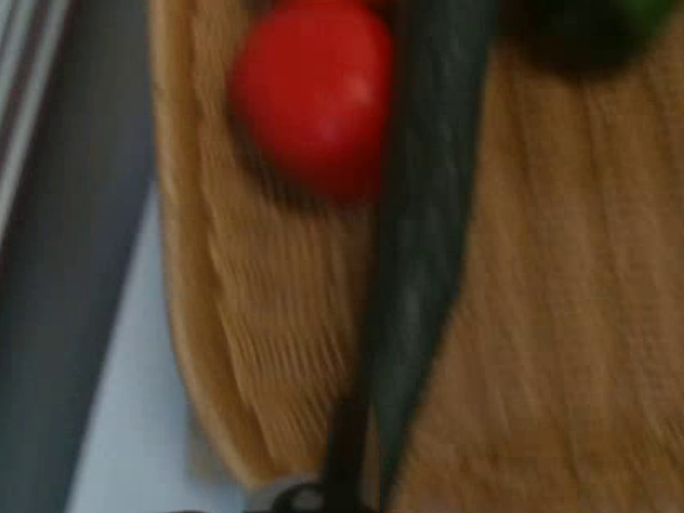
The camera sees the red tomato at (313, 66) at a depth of 37.0cm.
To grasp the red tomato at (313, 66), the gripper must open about 6.1cm.
